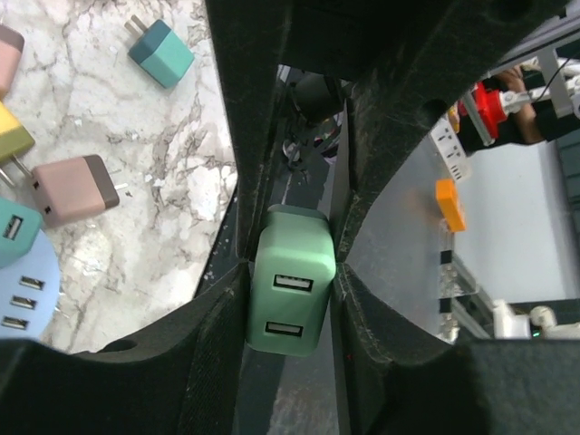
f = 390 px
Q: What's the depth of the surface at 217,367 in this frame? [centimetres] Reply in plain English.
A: I'd estimate 8.8 cm.
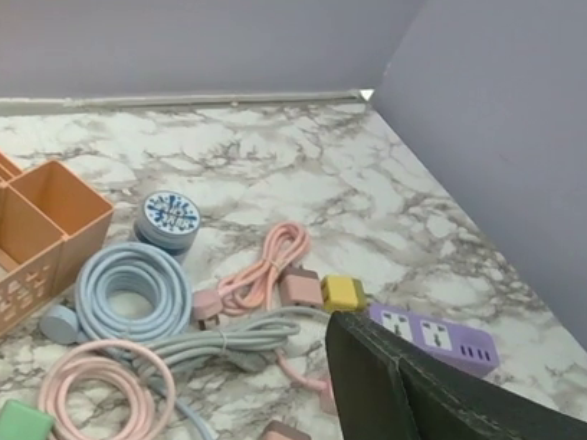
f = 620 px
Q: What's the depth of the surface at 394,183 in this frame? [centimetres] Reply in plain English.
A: I'd estimate 96.8 cm.
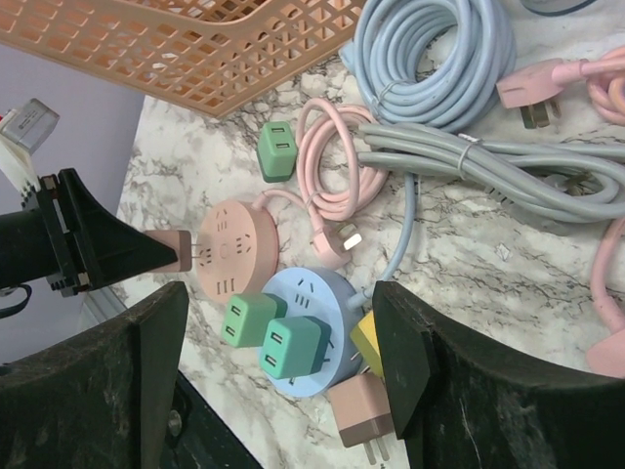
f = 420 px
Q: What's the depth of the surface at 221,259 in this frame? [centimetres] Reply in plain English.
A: I'd estimate 43.7 cm.
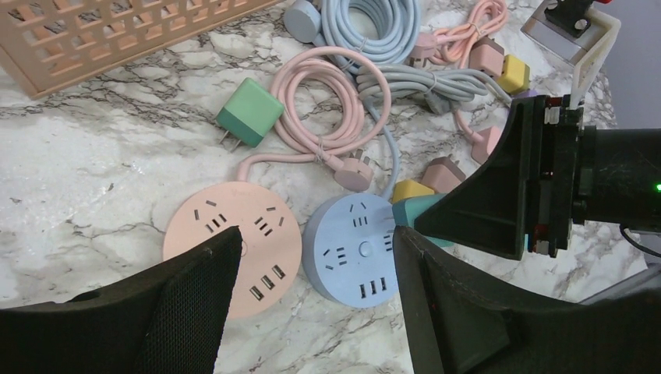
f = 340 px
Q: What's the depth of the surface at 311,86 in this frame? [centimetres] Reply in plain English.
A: I'd estimate 34.6 cm.
